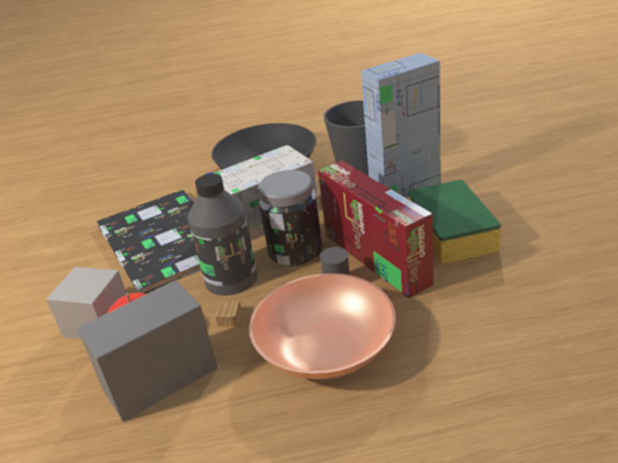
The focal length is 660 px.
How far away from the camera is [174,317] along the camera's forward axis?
2.008 feet

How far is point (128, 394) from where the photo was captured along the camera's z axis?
2.018 feet

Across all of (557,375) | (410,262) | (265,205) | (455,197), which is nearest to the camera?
(557,375)

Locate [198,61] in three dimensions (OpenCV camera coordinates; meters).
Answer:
(-0.248, -0.382, 1.473)

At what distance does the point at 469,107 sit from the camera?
3.642 feet

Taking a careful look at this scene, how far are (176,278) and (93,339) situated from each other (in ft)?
0.691

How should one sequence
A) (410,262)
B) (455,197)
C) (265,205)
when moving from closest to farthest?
1. (410,262)
2. (265,205)
3. (455,197)

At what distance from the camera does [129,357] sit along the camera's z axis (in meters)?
0.598

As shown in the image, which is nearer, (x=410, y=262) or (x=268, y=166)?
(x=410, y=262)

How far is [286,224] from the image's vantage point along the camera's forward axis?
75.8 cm

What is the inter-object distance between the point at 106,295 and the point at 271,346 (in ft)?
0.638

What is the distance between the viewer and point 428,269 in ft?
2.363

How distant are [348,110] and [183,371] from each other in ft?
1.570

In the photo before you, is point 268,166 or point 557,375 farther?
point 268,166

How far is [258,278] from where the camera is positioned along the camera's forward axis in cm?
78.6

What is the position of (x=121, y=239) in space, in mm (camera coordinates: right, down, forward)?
(-249, 10, 875)

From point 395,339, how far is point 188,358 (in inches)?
8.23

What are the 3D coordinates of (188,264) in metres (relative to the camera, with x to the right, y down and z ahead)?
(-0.148, 0.040, 0.810)

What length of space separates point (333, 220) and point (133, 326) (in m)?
0.295

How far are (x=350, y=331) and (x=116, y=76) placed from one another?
1.002 metres

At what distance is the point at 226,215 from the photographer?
0.717 metres

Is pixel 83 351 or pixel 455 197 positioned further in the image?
pixel 455 197

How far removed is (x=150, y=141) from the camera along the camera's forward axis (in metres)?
1.146
